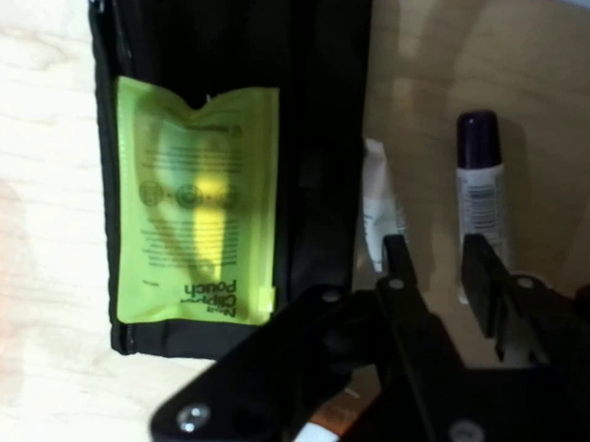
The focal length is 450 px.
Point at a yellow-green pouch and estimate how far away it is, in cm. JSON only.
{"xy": [198, 209], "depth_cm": 17.3}
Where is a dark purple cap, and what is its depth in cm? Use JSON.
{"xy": [478, 142], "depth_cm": 17.7}
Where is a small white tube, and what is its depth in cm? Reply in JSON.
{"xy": [378, 196], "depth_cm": 19.5}
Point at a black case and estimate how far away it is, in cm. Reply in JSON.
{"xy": [324, 171], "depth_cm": 18.6}
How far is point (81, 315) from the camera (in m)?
0.21
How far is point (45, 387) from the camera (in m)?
0.22
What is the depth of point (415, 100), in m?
0.19
